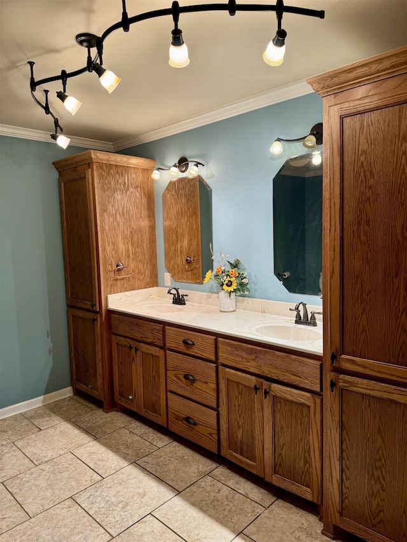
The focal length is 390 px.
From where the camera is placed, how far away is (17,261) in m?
3.32

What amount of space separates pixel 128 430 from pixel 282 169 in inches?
87.2

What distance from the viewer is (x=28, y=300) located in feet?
11.2

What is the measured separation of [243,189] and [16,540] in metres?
2.46

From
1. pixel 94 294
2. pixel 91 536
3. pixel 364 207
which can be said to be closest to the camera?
pixel 364 207

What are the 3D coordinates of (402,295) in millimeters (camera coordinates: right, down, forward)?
(798, 100, 1577)

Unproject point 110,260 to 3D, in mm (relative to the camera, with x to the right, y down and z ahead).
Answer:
(-768, -90, 3264)

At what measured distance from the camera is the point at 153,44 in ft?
6.19

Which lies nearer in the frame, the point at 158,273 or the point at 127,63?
the point at 127,63

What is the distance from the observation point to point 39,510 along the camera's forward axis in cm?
215

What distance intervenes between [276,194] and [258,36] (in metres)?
1.04

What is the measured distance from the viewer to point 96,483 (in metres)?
2.35

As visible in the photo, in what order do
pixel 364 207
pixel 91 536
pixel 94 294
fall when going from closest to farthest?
pixel 364 207 < pixel 91 536 < pixel 94 294

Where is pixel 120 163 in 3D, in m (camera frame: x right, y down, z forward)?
(-0.69, -0.90, 3.28)

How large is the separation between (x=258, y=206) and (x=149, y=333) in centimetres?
120

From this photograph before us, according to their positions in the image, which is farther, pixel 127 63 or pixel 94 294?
pixel 94 294

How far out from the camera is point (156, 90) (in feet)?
8.15

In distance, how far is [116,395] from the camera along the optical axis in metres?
3.29

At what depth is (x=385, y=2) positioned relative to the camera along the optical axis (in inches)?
62.7

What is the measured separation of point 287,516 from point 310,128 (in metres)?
2.21

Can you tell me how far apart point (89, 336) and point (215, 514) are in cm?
184

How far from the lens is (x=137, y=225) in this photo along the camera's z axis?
3.46 meters

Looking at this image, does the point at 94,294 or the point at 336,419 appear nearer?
the point at 336,419
